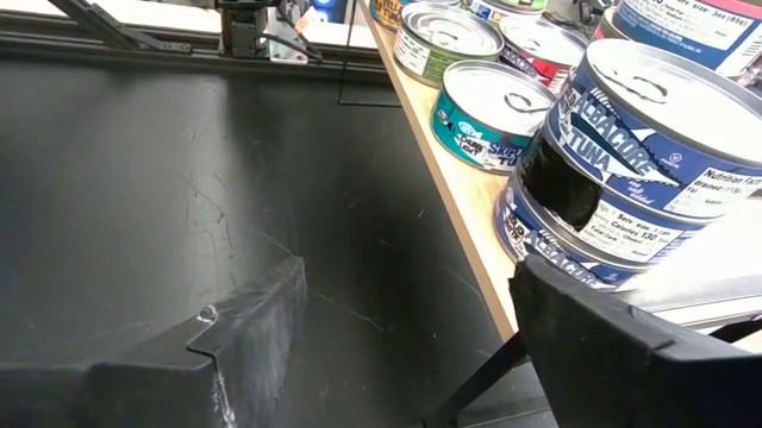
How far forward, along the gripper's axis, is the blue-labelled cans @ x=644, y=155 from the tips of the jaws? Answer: 1.5 in
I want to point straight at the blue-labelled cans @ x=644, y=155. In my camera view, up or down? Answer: up
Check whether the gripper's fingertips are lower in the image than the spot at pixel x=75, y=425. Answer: no
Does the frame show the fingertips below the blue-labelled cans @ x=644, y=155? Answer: yes
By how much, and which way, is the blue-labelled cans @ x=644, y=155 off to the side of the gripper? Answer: right by 3.3 in
